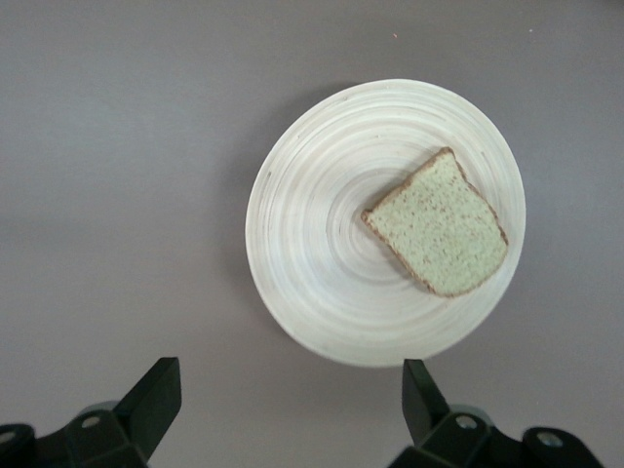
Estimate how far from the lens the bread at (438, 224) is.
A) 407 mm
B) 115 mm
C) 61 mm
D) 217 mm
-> A
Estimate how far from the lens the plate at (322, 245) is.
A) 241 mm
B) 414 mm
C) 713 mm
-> B
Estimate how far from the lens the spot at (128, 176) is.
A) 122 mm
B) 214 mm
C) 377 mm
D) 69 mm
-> C
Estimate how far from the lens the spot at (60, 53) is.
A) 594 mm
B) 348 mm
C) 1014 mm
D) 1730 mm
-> B
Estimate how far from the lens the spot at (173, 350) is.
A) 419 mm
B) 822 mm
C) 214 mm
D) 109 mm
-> A
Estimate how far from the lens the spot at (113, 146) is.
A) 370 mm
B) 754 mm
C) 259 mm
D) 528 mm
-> A
